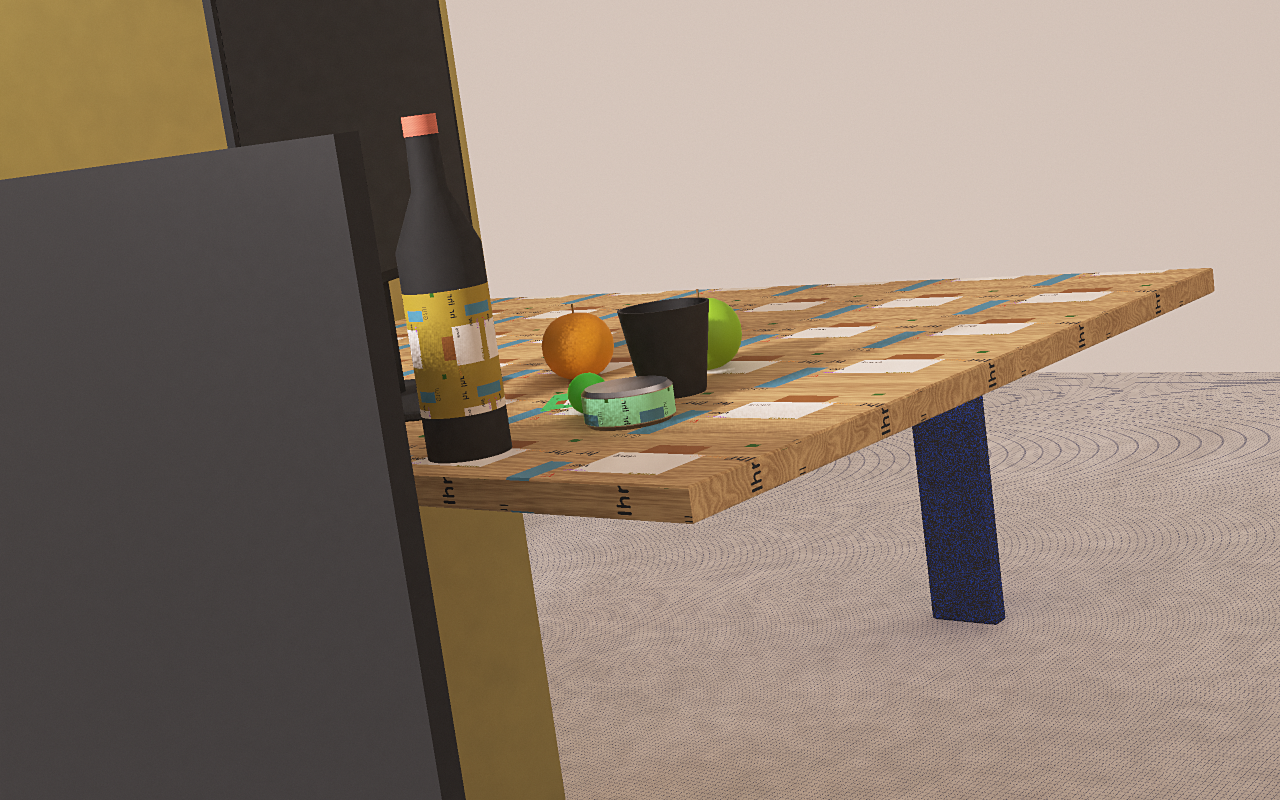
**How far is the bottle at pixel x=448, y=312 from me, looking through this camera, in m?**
1.51

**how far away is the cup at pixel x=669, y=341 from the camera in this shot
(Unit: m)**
1.69

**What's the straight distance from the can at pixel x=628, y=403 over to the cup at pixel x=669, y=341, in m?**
0.13

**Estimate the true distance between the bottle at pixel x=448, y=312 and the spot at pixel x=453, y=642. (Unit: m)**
1.40

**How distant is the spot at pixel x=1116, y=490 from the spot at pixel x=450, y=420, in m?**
3.42

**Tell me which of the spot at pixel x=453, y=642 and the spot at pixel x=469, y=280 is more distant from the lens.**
spot at pixel x=453, y=642

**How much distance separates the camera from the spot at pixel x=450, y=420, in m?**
1.53

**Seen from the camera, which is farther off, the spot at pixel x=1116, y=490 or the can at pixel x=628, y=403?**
spot at pixel x=1116, y=490

